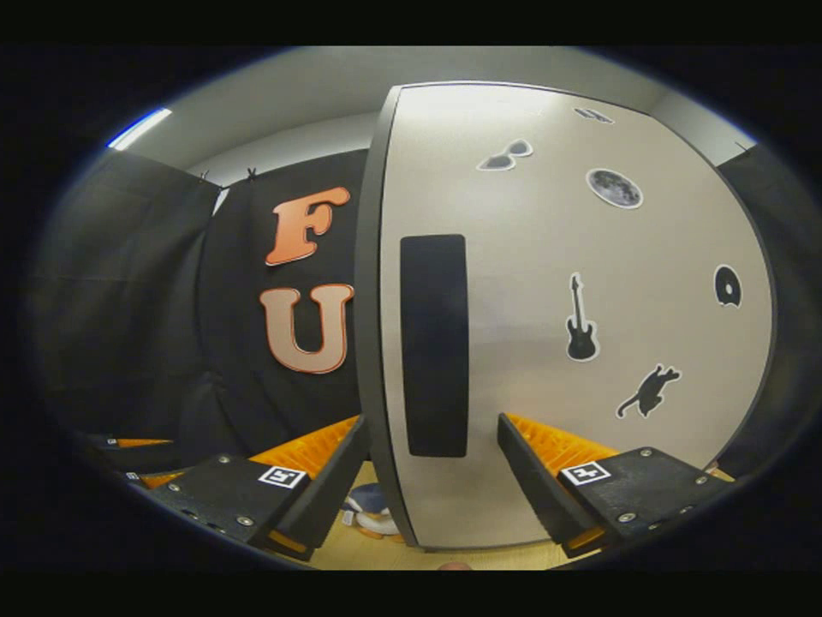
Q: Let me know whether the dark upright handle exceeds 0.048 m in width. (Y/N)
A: N.
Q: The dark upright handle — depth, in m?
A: 0.137
